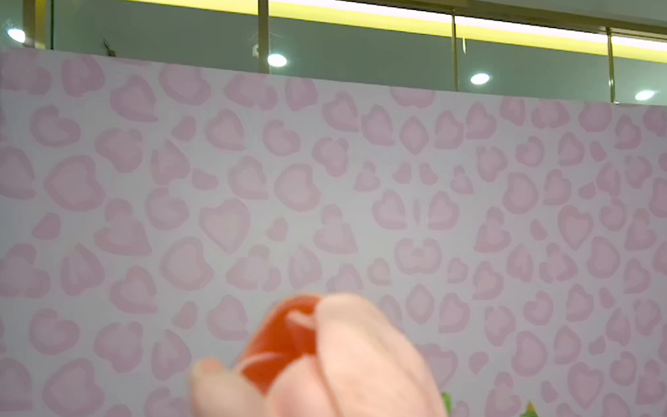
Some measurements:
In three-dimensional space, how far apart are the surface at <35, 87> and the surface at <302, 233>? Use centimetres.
39 centimetres
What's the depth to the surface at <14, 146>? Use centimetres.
63 centimetres
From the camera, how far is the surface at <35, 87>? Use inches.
25 inches
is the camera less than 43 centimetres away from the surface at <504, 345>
No
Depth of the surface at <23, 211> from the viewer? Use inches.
24 inches
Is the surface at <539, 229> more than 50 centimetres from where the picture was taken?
Yes
